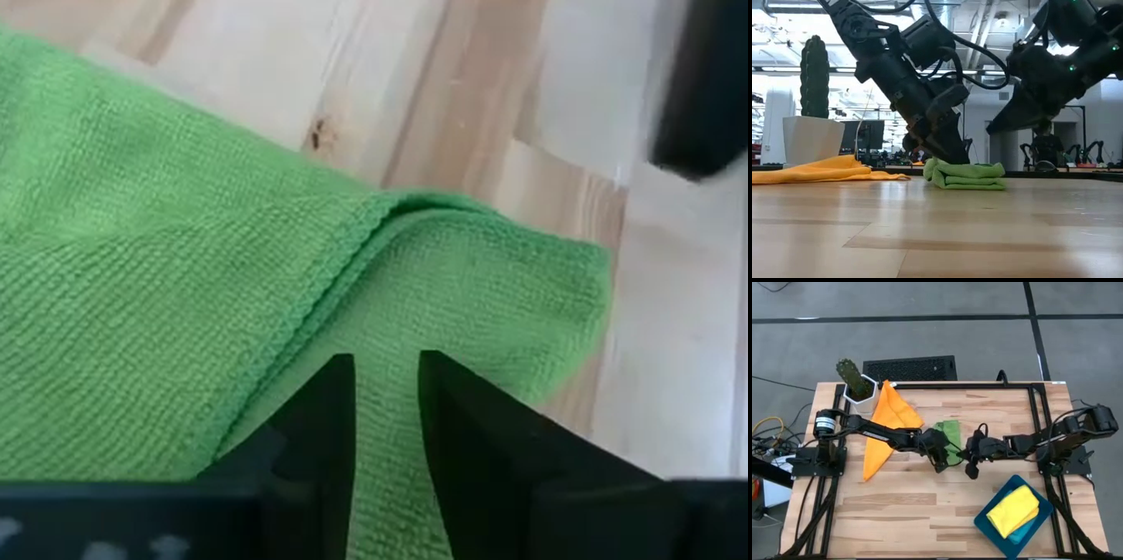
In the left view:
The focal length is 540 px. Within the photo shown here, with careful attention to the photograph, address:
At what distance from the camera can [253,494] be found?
34 millimetres

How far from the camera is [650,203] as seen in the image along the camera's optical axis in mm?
186

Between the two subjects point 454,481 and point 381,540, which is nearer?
point 454,481

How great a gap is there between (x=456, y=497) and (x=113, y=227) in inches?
3.89

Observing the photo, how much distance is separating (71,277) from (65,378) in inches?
0.81

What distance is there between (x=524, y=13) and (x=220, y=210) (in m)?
0.141

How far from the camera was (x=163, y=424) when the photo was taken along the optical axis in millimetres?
105

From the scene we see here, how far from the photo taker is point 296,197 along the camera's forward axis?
5.54 inches

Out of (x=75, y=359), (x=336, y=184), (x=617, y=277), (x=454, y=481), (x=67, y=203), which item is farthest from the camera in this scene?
(x=617, y=277)

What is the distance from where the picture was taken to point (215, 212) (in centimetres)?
13.3

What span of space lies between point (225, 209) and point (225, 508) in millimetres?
110

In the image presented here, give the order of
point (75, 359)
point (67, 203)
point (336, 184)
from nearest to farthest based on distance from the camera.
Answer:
point (75, 359), point (67, 203), point (336, 184)

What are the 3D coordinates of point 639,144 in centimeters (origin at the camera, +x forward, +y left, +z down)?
(19.4, -9.2, -4.7)

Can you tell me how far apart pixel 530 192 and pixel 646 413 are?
0.243 feet

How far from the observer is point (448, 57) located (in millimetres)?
185

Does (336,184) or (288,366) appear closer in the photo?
(288,366)

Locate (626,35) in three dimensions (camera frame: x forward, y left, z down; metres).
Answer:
(0.211, -0.096, -0.094)

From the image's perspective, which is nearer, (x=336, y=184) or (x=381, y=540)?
(x=381, y=540)

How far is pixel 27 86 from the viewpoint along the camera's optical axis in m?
0.127

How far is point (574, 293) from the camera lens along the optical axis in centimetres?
14.6

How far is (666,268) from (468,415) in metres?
0.132

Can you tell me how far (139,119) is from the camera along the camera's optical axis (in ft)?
0.436

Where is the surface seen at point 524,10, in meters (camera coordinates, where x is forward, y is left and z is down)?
(0.202, -0.055, -0.100)
